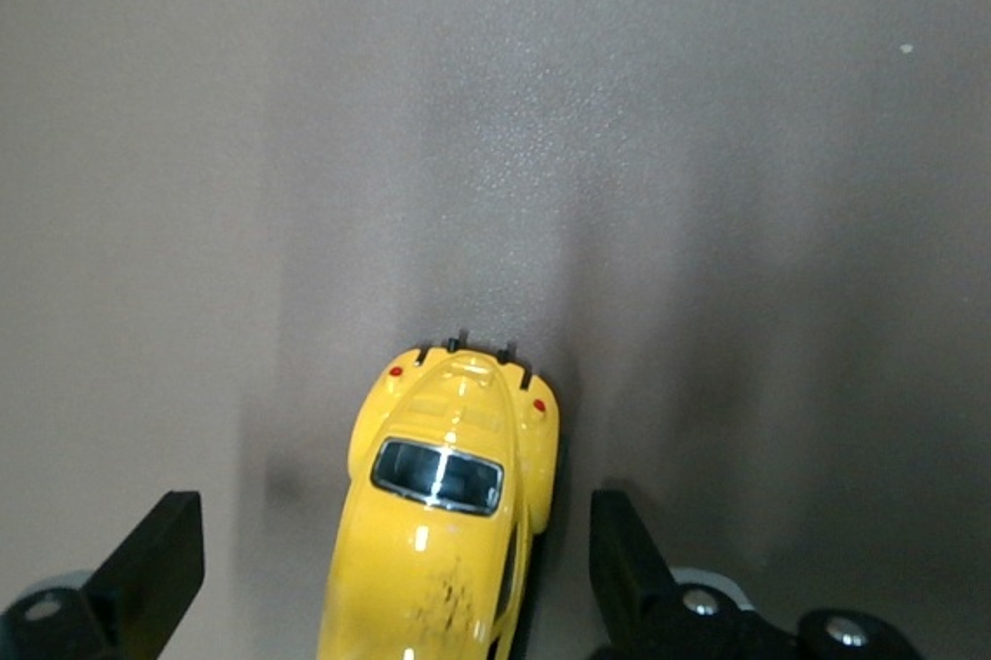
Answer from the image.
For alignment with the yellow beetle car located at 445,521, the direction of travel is right.
